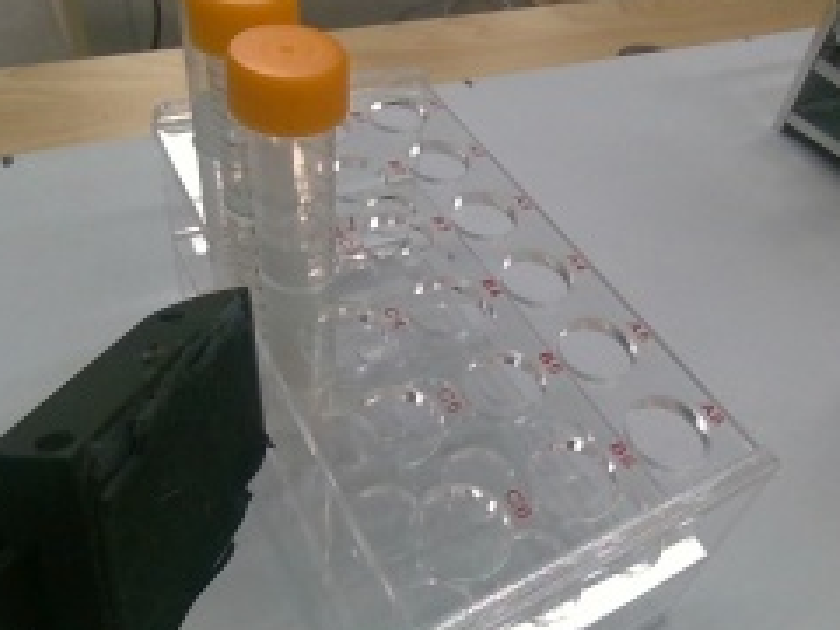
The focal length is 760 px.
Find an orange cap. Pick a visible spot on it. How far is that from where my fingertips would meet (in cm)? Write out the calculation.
Where the fingertips would meet: at (569, 357), depth ≈ 11.2 cm
Orange cap: at (285, 61), depth ≈ 12.8 cm
Forward = object depth − fingertip depth = 12.8 − 11.2 = 1.6 cm
Right of the fingertips ≈ -4.6 cm
Down from the fingertips ≈ -4.9 cm
Straight-line distance = √(forward² + right² + down²) = √(1.6² + (-4.6)² + (-4.9)²) = 6.9 cm
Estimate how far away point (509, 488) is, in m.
0.137
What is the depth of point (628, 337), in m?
0.168
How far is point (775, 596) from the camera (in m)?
0.207
